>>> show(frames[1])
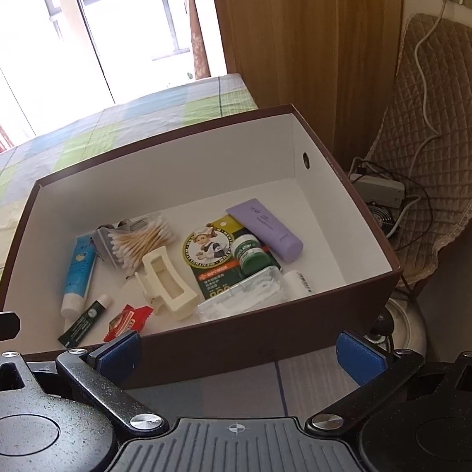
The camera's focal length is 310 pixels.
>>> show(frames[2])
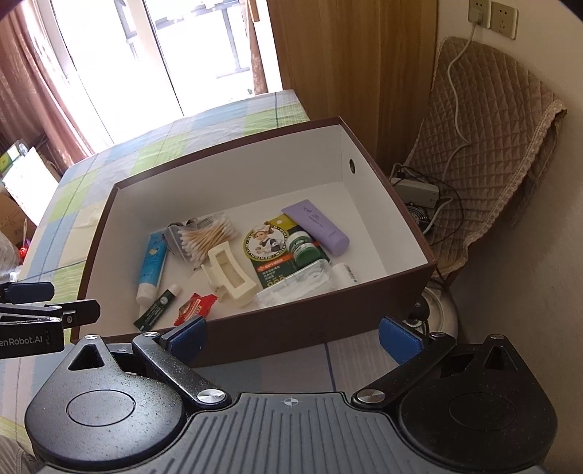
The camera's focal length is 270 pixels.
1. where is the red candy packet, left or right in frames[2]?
Left.
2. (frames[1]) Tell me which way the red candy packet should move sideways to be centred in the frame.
Right.
